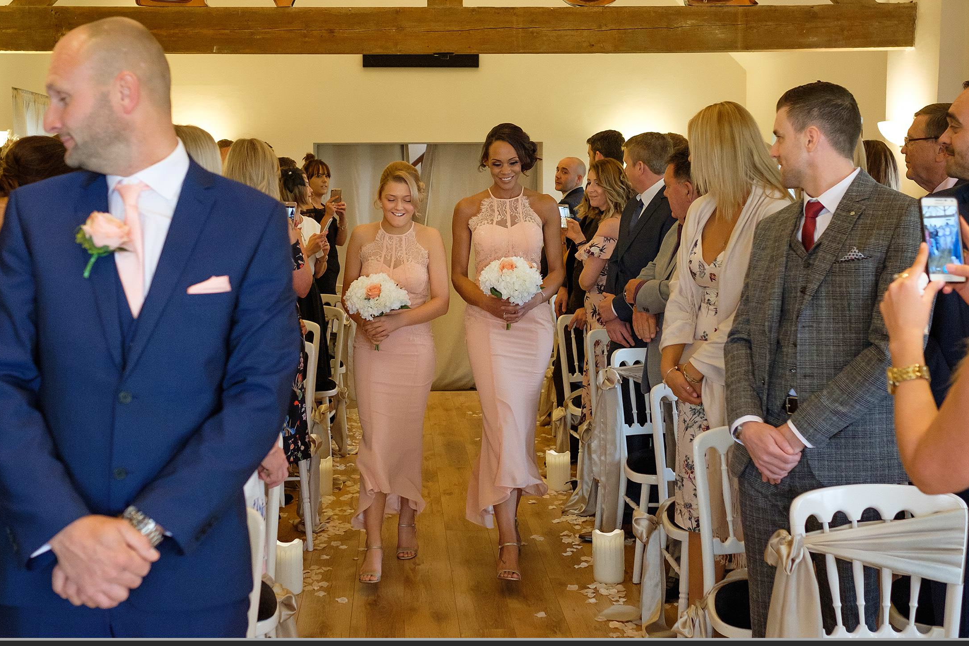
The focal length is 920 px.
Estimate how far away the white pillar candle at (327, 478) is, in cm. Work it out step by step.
Endpoints: (326, 457), (326, 495)
Real size ≈ 22.5 cm
Size in pixels = 495 - 457 = 38 px
Distance = focal length * real size / size in pixels = 920 * 22.5 / 38 = 544.7 cm
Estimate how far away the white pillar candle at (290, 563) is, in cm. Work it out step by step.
Endpoints: (296, 538), (295, 594)
Real size ≈ 22.2 cm
Size in pixels = sqrt((296 - 295)^2 + (594 - 538)^2) = 56 px
Distance = focal length * real size / size in pixels = 920 * 22.2 / 56 = 364.7 cm
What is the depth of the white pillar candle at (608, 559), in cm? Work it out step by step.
Endpoints: (608, 532), (608, 584)
Real size ≈ 22.6 cm
Size in pixels = 584 - 532 = 52 px
Distance = focal length * real size / size in pixels = 920 * 22.6 / 52 = 399.8 cm
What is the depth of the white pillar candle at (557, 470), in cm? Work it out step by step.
Endpoints: (554, 450), (555, 491)
Real size ≈ 24.6 cm
Size in pixels = sqrt((555 - 554)^2 + (491 - 450)^2) = 41 px
Distance = focal length * real size / size in pixels = 920 * 24.6 / 41 = 552.0 cm
